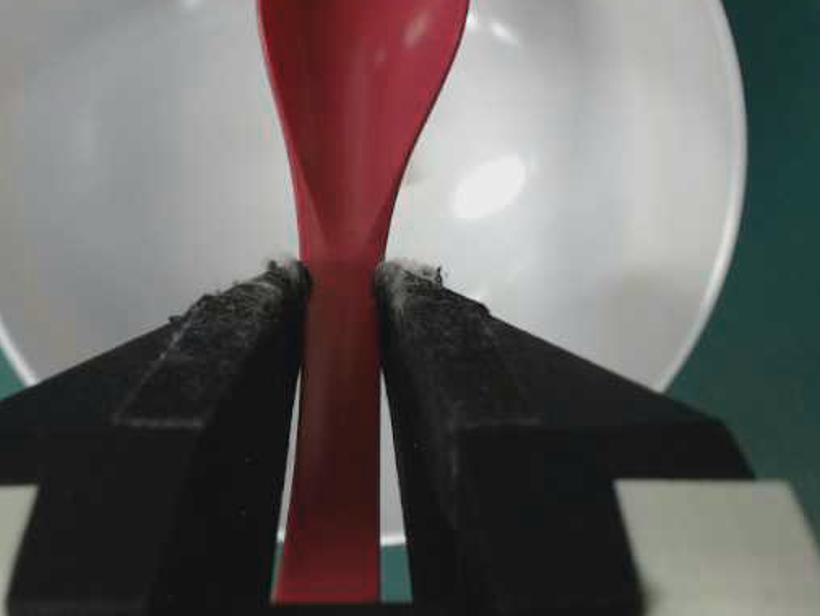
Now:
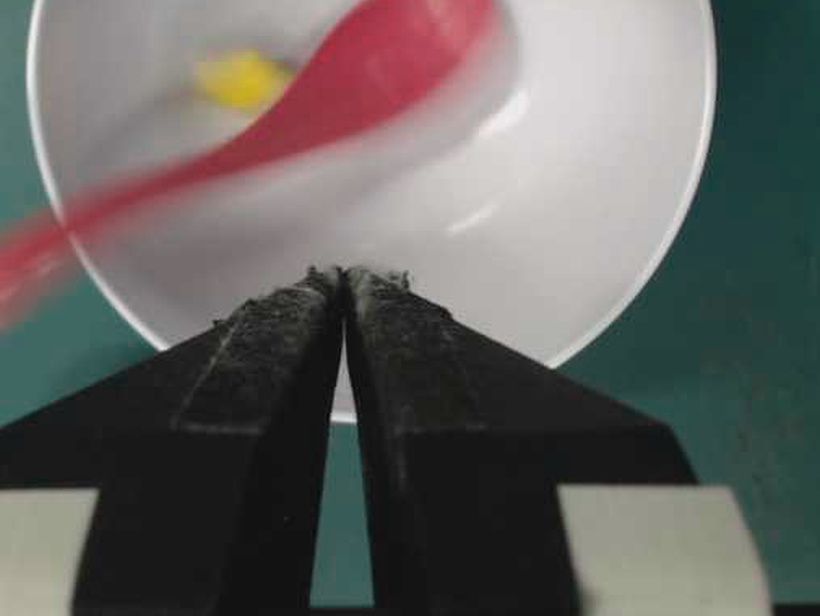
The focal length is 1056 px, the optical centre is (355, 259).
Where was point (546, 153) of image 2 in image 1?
[541, 228]
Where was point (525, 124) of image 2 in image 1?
[516, 194]
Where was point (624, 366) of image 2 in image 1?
hidden
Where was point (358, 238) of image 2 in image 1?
hidden
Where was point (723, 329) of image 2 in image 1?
[741, 414]
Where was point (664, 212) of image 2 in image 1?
[678, 309]
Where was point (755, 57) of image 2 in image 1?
[774, 114]
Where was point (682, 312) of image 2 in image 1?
[695, 396]
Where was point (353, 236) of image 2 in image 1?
hidden
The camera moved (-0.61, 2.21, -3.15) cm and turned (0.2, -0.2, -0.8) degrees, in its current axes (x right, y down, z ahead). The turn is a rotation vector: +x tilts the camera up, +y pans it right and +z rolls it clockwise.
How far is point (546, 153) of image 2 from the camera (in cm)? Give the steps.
In image 1: (541, 228)
Lens distortion: small
Without the rotation = (541, 228) rotated by (-0.2, 0.2, 0.8) degrees = (545, 234)
Disparity in y = 234 − 153 = 81 px
Pixels from centre = 234 − 259 = -25 px
Depth = (focal length × move down − pixels from centre × move ahead) / disparity = (1056 × 2.21 − (-25) × (-3.15)) / 81 = (2333.76 − 78.75) / 81 = 2255.01 / 81 = 27.8 cm
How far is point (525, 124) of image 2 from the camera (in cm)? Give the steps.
In image 1: (516, 194)
Lens distortion: small
Without the rotation = (516, 194) rotated by (-0.2, 0.2, 0.8) degrees = (521, 200)
Disparity in y = 200 − 124 = 76 px
Pixels from centre = 200 − 259 = -59 px
Depth = (focal length × move down − pixels from centre × move ahead) / disparity = (1056 × 2.21 − (-59) × (-3.15)) / 76 = (2333.76 − 185.85) / 76 = 2147.91 / 76 = 28.3 cm
